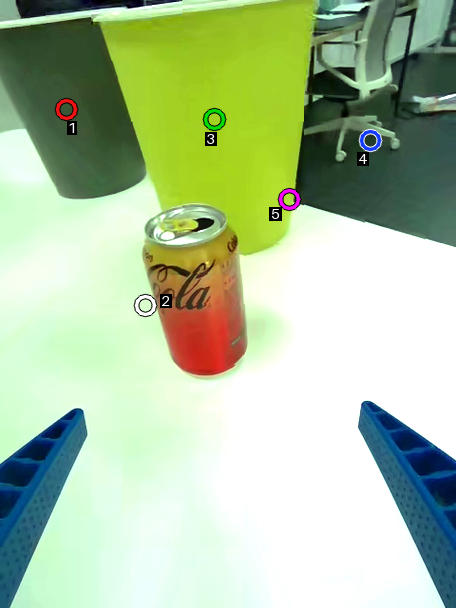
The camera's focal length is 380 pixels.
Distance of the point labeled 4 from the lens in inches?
That's 109.1 inches.
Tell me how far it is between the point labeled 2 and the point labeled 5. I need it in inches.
The distance is about 7.9 inches.
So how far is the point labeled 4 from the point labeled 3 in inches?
Roughly 113.8 inches.
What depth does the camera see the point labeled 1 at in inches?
It's about 20.5 inches away.
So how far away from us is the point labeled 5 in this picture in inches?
The point labeled 5 sits about 16.7 inches away.
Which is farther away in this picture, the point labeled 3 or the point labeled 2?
The point labeled 2 is more distant.
